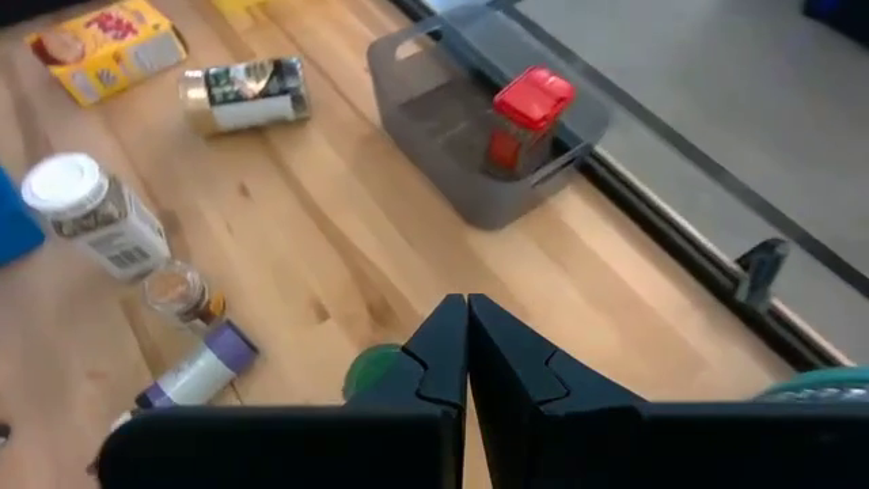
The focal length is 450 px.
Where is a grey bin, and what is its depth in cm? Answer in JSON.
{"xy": [436, 72], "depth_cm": 48.2}
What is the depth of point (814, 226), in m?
1.458
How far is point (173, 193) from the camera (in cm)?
40.5
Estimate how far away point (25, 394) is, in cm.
31.5
